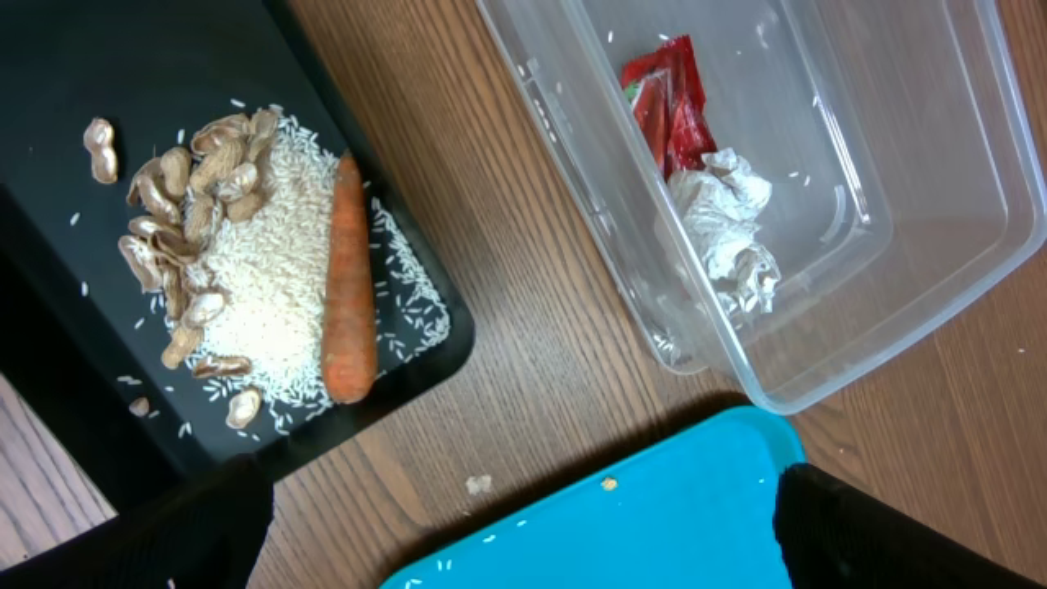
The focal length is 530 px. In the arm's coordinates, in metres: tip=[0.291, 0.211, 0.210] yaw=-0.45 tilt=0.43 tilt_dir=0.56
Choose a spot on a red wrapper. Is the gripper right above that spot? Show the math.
Red wrapper: pixel (663, 89)
Spot straight below the gripper: (435, 320)
Offset right in the image ~ 0.122 m
Offset up in the image ~ 0.129 m
Image right, in the arm's axes = (cos(yaw), sin(yaw)) = (cos(-0.45), sin(-0.45)) = (0.900, -0.435)
Image up, in the arm's axes = (-sin(yaw), cos(yaw)) = (0.435, 0.900)
Move = offset right * image right + offset up * image up = 0.122 * (0.900, -0.435) + 0.129 * (0.435, 0.900) = (0.166, 0.063) m
Target = tip + move = (0.291, 0.211) + (0.166, 0.063) = (0.457, 0.274) m
Distance to move = sqrt(0.166**2 + 0.063**2) = 0.178 m
Lined up (within 0.02 m)? 0.178 >= 0.02, so no
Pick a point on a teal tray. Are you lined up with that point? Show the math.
Teal tray: pixel (674, 530)
Spot straight below the gripper: (435, 320)
Offset right in the image ~ 0.157 m
Offset up in the image ~ -0.146 m
Image right, in the arm's axes = (cos(yaw), sin(yaw)) = (cos(-0.45), sin(-0.45)) = (0.900, -0.435)
Image up, in the arm's axes = (-sin(yaw), cos(yaw)) = (0.435, 0.900)
Move = offset right * image right + offset up * image up = 0.157 * (0.900, -0.435) + (-0.146) * (0.435, 0.900) = (0.078, -0.200) m
Target = tip + move = (0.291, 0.211) + (0.078, -0.200) = (0.369, 0.011) m
Distance to move = sqrt(0.078**2 + (-0.200)**2) = 0.215 m
Lined up (within 0.02 m)? 0.215 >= 0.02, so no
